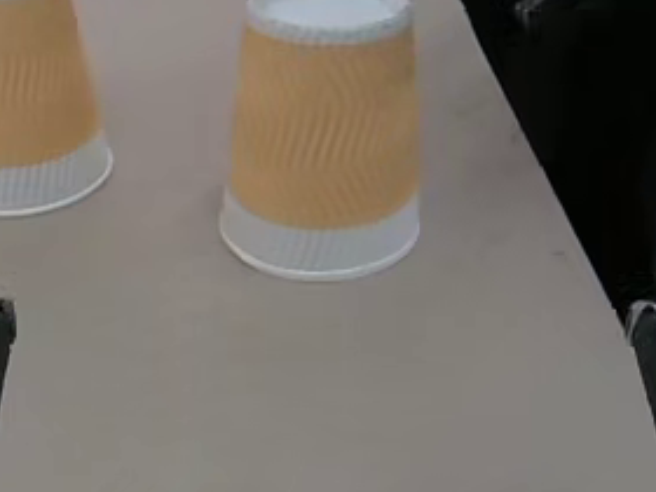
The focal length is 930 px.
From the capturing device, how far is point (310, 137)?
0.292 metres

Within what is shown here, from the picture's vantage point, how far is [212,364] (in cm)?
27.5

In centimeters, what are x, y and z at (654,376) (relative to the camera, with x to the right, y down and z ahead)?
(3.3, 1.3, 9.7)

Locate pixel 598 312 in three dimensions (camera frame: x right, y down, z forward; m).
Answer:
(0.086, 0.022, 0.305)

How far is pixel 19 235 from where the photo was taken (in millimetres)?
327

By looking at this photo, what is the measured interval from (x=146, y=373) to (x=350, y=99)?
0.104 meters

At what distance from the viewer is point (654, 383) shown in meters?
0.098

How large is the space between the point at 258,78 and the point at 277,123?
15mm

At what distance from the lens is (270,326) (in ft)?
0.956

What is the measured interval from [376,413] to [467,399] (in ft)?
0.090

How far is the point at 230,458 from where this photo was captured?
0.800 ft

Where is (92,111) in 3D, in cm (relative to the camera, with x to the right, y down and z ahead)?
(-9.1, -5.2, 35.2)

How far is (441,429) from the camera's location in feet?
0.844

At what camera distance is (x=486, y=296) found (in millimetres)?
309

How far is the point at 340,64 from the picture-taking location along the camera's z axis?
11.13 inches
